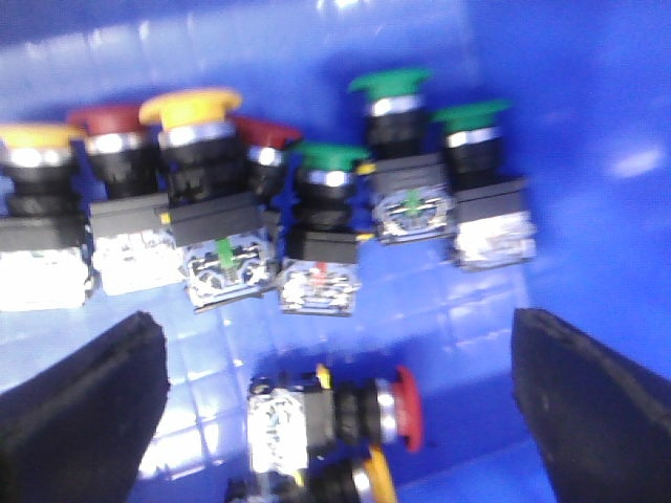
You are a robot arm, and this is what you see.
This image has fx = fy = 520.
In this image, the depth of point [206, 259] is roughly 7.7in.
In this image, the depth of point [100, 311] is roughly 9.4in.
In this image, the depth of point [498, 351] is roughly 11.4in.
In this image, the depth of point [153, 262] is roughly 8.5in.
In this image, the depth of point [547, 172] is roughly 9.3in.
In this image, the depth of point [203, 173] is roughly 7.6in.
